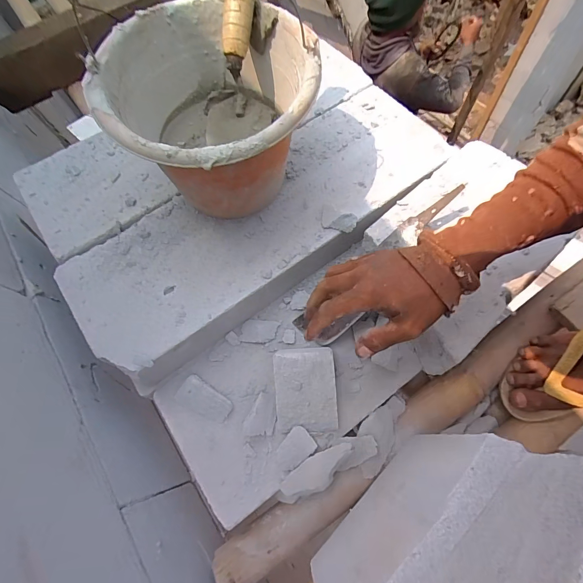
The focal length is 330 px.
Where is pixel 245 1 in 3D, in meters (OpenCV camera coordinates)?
(-0.051, -0.325, 0.374)

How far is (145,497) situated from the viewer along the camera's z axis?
42.6 centimetres

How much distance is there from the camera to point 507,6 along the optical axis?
1.534 m

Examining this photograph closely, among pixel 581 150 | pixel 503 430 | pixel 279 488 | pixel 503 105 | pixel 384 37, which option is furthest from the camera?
pixel 503 105

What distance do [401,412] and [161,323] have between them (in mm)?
339

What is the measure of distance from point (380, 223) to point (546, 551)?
0.369 meters

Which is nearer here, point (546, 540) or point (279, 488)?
point (546, 540)

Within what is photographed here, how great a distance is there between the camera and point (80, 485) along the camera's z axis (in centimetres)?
35.8

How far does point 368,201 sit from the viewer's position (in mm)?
486

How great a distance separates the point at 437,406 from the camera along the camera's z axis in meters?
0.458

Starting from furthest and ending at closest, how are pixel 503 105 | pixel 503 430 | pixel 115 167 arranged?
pixel 503 105, pixel 115 167, pixel 503 430

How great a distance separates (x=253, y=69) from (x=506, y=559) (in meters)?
0.548

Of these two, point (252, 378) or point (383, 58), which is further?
point (383, 58)

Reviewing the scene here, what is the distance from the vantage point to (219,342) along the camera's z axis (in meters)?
0.482

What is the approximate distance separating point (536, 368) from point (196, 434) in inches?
17.80

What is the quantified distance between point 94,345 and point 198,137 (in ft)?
1.016

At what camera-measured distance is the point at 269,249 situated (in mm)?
459

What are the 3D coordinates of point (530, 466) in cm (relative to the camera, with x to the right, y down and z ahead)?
(16.4, 12.0, 22.9)

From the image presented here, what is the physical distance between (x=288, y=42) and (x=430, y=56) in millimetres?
2020

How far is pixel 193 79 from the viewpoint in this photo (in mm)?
463

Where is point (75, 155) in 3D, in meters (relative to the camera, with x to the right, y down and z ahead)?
(-0.351, -0.221, 0.543)

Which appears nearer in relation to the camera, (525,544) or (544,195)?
(525,544)

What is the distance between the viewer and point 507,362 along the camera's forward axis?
46.8 centimetres
